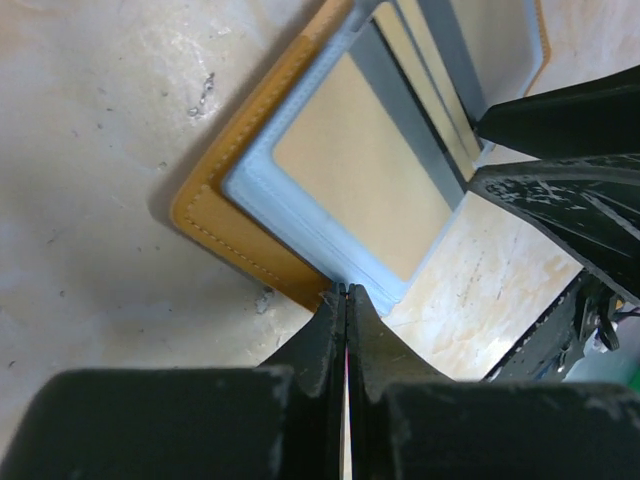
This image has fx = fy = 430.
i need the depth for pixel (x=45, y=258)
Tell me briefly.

Pixel (x=45, y=258) has a depth from the camera of 3.8 in.

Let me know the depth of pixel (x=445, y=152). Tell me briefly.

In this image, the depth of pixel (x=445, y=152) is roughly 6.3 in.

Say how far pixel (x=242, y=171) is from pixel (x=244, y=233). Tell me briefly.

In the real scene, pixel (x=242, y=171) and pixel (x=244, y=233) are separated by 0.8 in, point to point.

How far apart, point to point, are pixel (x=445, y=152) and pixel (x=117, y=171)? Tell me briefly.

The 3D distance between pixel (x=445, y=152) and pixel (x=117, y=171) comes to 4.4 in.

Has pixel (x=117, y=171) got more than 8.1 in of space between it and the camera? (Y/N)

N

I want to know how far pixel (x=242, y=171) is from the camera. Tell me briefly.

Along the camera's viewing axis, pixel (x=242, y=171) is 4.3 in out.

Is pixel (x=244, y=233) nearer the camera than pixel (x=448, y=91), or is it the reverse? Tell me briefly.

Of the two, pixel (x=244, y=233) and pixel (x=448, y=91), the one nearest the camera is pixel (x=244, y=233).

